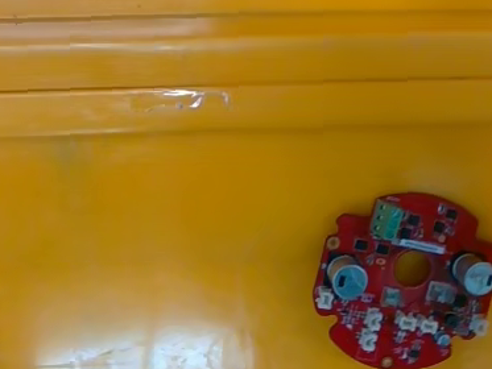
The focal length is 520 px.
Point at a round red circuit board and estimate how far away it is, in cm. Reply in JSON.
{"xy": [380, 302], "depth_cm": 25.2}
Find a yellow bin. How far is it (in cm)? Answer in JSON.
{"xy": [226, 67], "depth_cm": 16.3}
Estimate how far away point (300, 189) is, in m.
0.24
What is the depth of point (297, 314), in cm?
26.6
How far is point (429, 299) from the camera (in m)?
0.26
